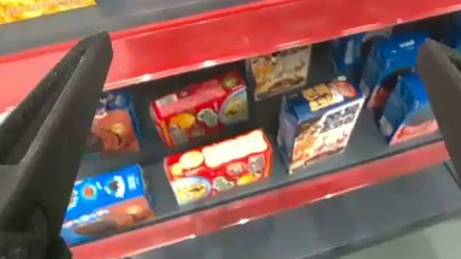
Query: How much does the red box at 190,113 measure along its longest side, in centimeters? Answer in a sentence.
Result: The longest visible dimension of the red box at 190,113 is 14.6 cm.
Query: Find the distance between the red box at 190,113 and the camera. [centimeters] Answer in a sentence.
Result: Looking through the camera, the red box at 190,113 is about 60.1 cm away.
